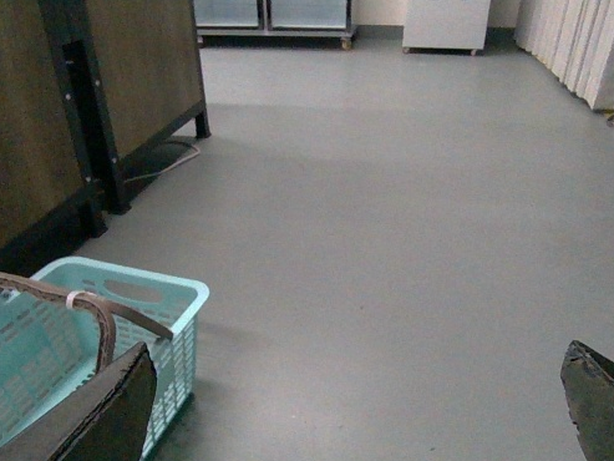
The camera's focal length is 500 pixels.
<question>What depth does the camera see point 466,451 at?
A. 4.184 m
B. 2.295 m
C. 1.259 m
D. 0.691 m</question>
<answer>D</answer>
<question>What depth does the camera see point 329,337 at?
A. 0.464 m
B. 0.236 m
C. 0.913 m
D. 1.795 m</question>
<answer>C</answer>
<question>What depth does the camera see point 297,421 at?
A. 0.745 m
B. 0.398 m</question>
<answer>A</answer>
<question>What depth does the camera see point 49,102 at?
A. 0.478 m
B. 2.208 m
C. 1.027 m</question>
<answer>C</answer>
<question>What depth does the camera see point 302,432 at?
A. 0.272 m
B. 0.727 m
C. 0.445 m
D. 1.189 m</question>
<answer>B</answer>
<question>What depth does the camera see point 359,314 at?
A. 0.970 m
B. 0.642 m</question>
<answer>A</answer>
